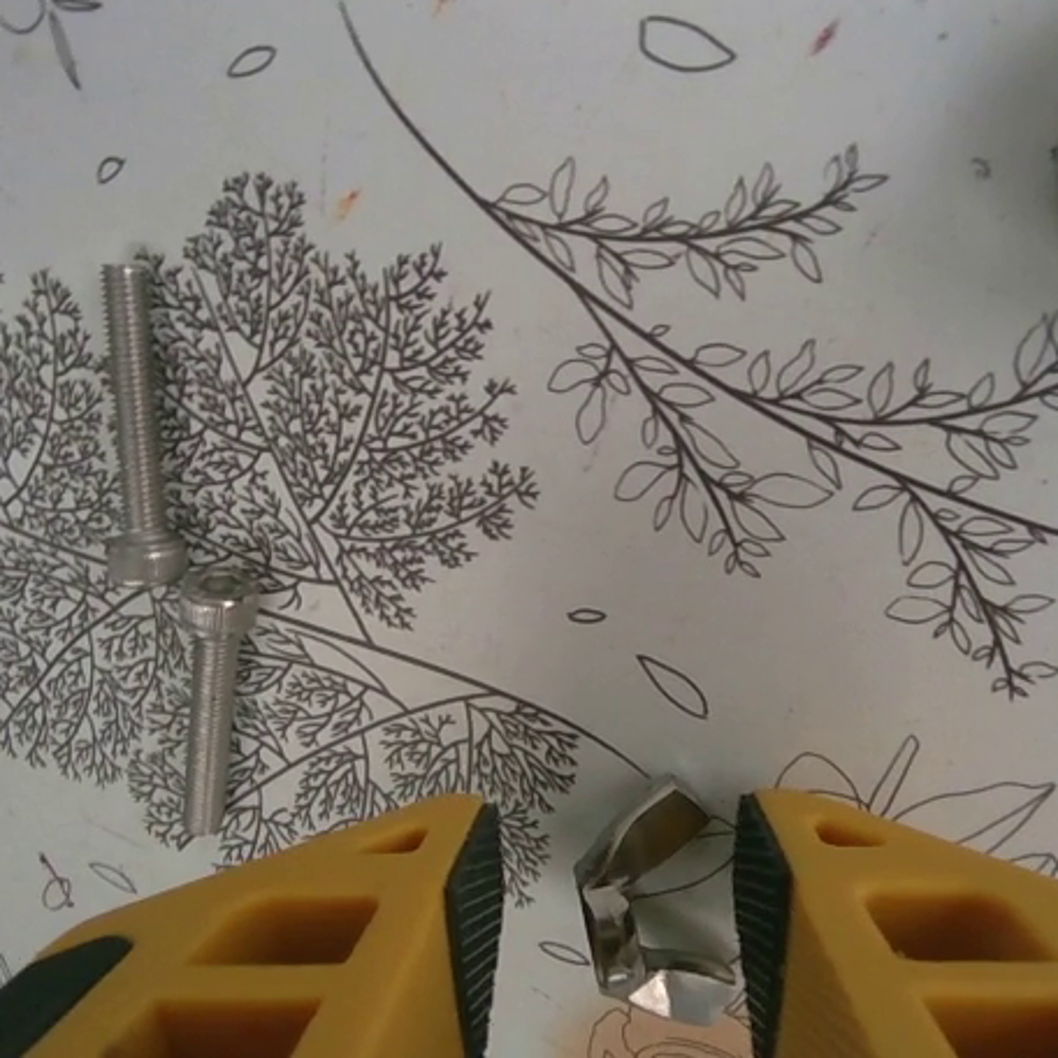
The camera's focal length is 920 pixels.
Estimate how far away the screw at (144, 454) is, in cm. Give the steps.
Actual span ≈ 3.5 cm
Endpoints: (142, 267), (147, 585)
Apparent span = √((147 − 142)² + (585 − 267)²) = 318 px
Distance = focal length × actual span / apparent span = 920 × 3.5 / 318 = 10.1 cm
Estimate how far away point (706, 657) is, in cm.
9.1
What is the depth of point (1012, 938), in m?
0.066
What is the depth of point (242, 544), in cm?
10.4
